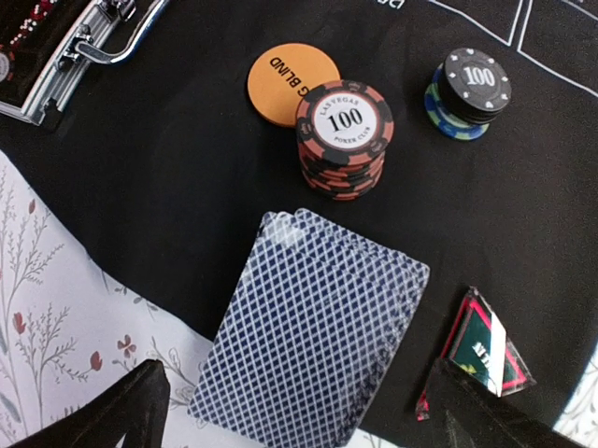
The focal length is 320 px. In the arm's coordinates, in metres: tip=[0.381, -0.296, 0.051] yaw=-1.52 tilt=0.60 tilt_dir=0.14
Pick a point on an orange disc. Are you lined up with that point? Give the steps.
Orange disc: at (290, 69)
Where the gripper would land if lowered vertically: (300, 363)
Offset right in the image ~ -0.005 m
Offset up in the image ~ 0.138 m
Image right, in the arm's axes = (cos(yaw), sin(yaw)) = (cos(-1.52), sin(-1.52)) = (0.051, -0.999)
Image up, in the arm's axes = (-sin(yaw), cos(yaw)) = (0.999, 0.051)
Move = offset right * image right + offset up * image up = -0.005 * (0.051, -0.999) + 0.138 * (0.999, 0.051) = (0.138, 0.012) m
New position = tip + move = (0.381, -0.296) + (0.138, 0.012) = (0.519, -0.284) m
Length of the move = sqrt(0.138**2 + 0.012**2) = 0.139 m
Lined up (within 0.02 m)? 0.139 >= 0.02, so no
